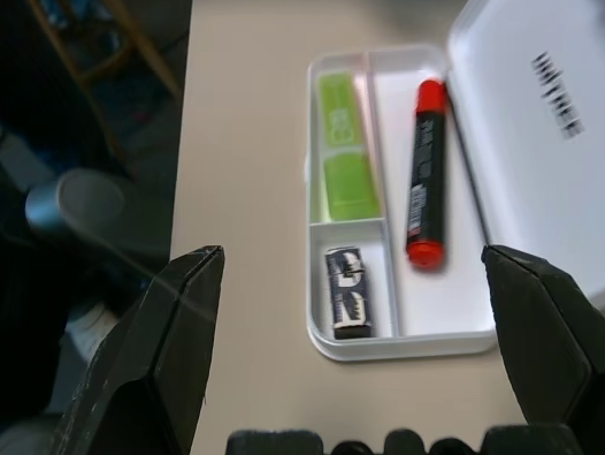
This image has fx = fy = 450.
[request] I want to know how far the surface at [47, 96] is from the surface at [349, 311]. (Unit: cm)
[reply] Looks like 75.0cm.
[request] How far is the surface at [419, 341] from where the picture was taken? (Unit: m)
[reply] Approximately 0.185m.
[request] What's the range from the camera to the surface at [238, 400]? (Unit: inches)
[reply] 7.6in.
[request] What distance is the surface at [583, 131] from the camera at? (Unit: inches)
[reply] The depth is 6.9in.
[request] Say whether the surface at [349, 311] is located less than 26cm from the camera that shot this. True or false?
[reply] true
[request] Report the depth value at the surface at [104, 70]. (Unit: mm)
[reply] 1616mm from the camera.
